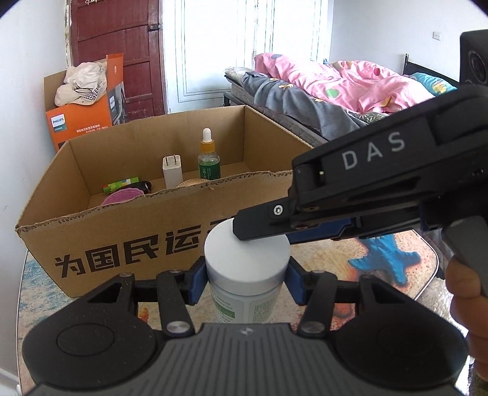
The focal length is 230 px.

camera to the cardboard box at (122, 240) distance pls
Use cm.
17.6
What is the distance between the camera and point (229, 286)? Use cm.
11.4
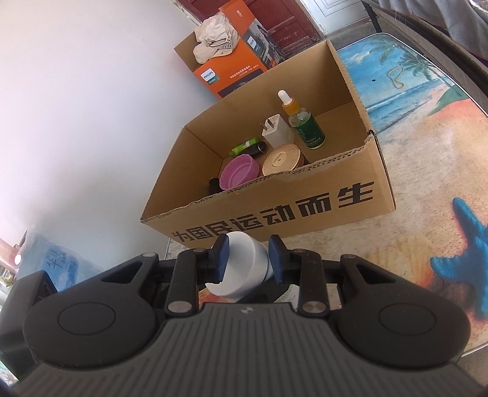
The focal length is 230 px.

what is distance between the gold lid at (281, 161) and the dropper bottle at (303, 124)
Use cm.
6.0
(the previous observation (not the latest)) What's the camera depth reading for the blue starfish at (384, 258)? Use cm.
26.0
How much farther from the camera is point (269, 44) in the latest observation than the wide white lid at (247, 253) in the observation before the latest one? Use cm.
122.4
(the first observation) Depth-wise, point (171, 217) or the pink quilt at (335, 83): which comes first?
point (171, 217)
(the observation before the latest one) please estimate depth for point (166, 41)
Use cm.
146.9
